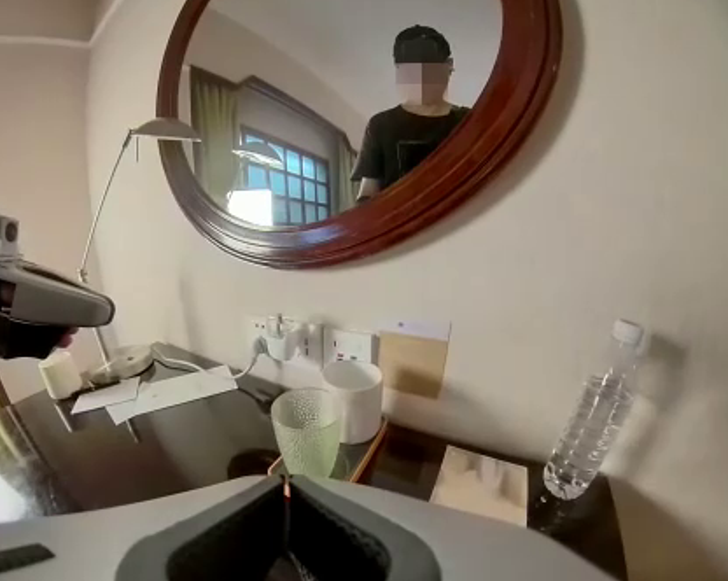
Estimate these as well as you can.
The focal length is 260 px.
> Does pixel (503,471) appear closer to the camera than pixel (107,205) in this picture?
Yes
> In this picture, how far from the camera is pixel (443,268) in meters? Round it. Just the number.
0.36
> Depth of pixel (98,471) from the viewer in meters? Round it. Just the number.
0.19
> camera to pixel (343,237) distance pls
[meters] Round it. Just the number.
0.38
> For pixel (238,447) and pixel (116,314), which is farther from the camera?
pixel (116,314)
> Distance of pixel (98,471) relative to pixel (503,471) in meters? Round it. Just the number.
0.57
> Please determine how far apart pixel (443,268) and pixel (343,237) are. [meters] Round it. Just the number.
0.14
